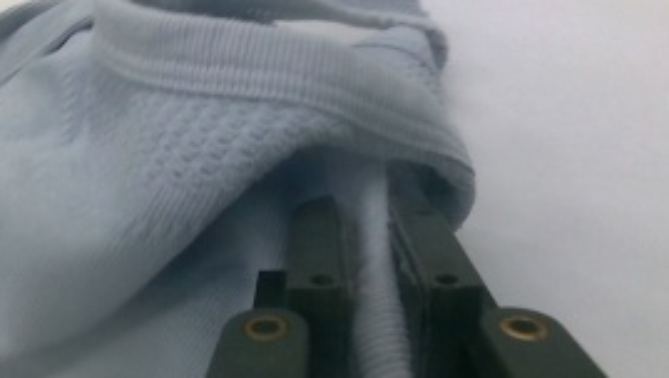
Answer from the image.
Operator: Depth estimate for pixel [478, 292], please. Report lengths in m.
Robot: Around 0.077 meters.
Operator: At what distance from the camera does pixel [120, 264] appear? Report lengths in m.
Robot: Estimated at 0.102 meters.
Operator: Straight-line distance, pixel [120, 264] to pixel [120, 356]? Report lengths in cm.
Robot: Best guess: 2.5 centimeters.
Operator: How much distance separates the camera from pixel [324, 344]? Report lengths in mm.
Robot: Roughly 77 millimeters from the viewpoint.
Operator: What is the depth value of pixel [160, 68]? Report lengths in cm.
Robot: I'd estimate 10.7 centimeters.
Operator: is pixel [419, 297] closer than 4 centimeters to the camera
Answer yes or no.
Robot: no
